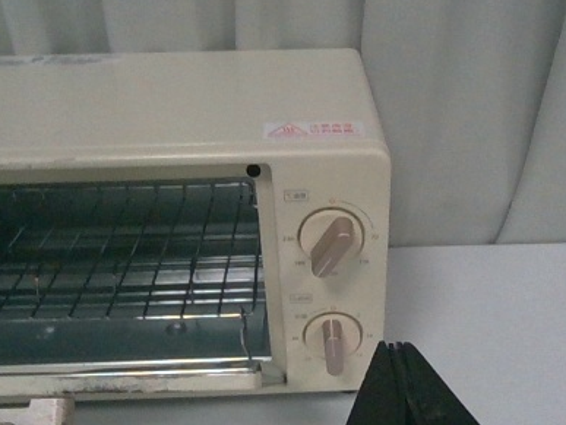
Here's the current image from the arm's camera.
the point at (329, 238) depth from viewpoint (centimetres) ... 31.8
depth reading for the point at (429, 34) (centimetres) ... 45.6
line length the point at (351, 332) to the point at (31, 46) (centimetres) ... 33.5
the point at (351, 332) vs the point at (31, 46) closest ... point at (351, 332)
